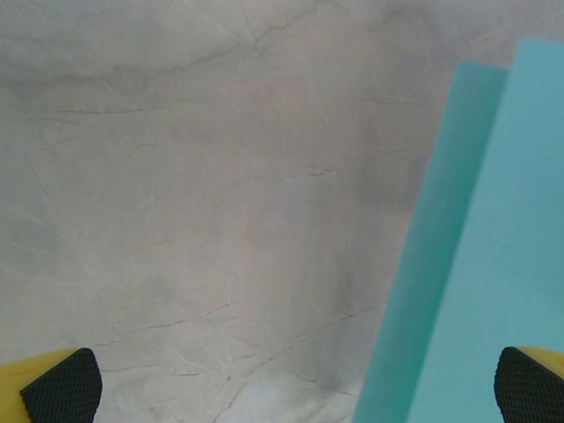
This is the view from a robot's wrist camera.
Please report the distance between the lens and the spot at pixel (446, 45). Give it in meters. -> 0.294 m
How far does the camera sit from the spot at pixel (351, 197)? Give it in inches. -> 9.2 in
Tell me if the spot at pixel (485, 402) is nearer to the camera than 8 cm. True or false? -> False
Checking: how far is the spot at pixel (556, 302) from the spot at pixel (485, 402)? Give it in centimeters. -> 4.5 cm
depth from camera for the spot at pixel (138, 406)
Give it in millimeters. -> 162 mm
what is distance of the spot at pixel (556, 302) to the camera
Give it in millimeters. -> 144 mm
